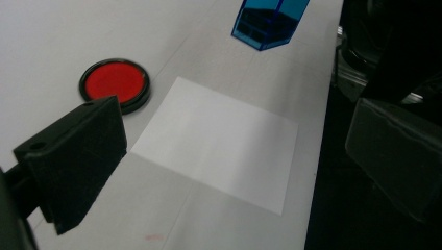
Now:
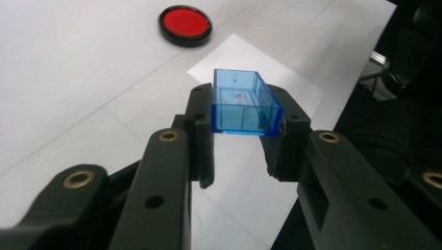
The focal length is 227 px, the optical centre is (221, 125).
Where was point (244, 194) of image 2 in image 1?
out of view
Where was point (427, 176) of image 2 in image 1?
on the gripper
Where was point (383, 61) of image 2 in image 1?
[340, 32]
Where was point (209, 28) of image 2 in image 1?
[146, 80]
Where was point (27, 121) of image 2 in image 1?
out of view
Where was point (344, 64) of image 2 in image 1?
[310, 78]
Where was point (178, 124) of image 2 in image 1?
on the gripper
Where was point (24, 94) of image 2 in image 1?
out of view
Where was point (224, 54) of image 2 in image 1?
[173, 109]
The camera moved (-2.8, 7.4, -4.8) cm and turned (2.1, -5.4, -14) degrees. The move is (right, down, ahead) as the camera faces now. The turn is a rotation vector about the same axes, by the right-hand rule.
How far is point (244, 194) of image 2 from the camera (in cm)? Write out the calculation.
Match in image 1: out of view, so can't triangulate
Estimated depth ~ 20.4 cm
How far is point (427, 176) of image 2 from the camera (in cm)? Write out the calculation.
Match in image 1: it moves with the camera, so can't triangulate
Estimated depth ~ 6.1 cm
